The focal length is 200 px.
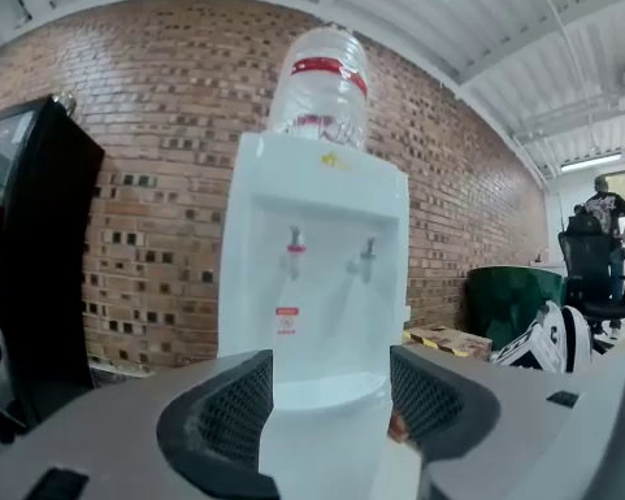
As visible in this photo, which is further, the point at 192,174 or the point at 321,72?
the point at 192,174

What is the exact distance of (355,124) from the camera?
1.222 ft

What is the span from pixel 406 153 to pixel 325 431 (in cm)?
135.5

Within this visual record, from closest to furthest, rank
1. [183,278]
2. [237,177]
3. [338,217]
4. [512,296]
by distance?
[237,177] < [338,217] < [183,278] < [512,296]

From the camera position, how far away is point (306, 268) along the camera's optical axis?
28.8cm

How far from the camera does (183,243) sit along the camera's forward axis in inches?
28.24

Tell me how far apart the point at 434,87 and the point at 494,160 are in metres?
1.079

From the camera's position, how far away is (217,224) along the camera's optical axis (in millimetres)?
760

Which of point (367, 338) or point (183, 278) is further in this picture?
point (183, 278)

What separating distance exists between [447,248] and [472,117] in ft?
5.368

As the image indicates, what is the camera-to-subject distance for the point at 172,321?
2.246ft

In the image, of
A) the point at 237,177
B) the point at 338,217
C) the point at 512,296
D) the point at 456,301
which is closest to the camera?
the point at 237,177

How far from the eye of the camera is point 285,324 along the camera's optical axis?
0.282 m

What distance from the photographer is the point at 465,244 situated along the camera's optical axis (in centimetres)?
123.2

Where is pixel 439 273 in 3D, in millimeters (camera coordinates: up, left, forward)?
(-155, -837, 1123)

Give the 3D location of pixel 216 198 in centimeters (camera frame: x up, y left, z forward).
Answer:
(21.1, 39.5, 76.1)

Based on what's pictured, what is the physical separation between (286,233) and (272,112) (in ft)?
1.047

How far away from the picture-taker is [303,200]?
276mm

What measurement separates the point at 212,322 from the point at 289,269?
64.2 cm

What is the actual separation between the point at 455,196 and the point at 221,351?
1636mm

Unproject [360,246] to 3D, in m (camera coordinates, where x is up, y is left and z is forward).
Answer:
(0.006, -0.077, 0.308)

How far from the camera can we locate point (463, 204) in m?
1.244

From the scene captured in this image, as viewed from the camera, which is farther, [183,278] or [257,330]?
[183,278]
